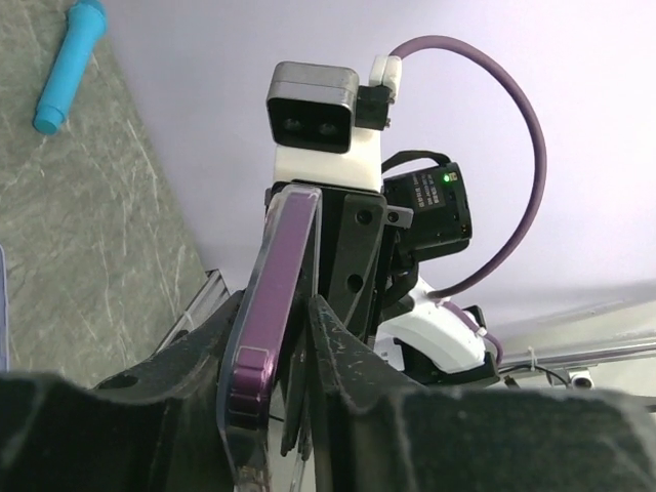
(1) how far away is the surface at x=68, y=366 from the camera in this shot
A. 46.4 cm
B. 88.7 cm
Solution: A
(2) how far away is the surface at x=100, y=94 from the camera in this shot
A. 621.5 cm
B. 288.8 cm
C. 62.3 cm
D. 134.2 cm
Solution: C
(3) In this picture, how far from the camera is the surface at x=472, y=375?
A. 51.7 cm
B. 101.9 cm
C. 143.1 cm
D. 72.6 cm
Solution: A
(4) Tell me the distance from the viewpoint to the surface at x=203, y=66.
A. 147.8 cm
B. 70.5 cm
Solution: B
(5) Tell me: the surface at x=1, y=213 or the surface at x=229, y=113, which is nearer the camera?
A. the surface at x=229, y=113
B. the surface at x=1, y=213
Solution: B
